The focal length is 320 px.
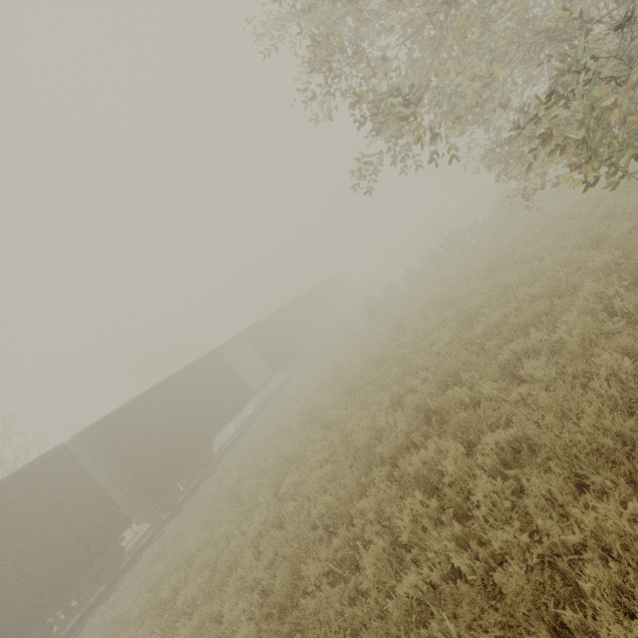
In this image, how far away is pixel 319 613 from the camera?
4117 mm

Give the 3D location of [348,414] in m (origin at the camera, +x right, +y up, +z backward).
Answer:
(0.89, -2.89, -9.67)

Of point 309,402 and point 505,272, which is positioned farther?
point 309,402

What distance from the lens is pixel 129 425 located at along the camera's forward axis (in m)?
12.9

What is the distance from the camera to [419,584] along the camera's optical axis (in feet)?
11.8

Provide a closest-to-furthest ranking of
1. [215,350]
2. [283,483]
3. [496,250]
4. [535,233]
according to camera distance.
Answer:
[283,483], [535,233], [496,250], [215,350]

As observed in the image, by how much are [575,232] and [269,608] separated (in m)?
11.5

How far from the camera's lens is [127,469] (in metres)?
12.0

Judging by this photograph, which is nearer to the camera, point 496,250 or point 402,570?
point 402,570

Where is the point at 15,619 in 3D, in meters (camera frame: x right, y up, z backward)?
(-7.77, -7.69, -8.16)

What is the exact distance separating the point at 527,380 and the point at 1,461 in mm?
23831

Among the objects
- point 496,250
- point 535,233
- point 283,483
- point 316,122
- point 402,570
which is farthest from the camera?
point 496,250

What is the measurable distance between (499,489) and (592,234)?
7257mm

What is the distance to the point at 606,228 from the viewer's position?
7.81 m

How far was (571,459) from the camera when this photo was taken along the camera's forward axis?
3.78m

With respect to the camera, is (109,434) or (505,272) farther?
(109,434)

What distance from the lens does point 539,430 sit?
13.6 feet

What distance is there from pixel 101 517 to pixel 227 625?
8096 mm

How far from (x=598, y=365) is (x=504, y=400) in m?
1.55

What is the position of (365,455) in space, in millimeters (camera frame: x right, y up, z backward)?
(956, -2806, -6578)

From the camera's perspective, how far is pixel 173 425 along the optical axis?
1426 centimetres
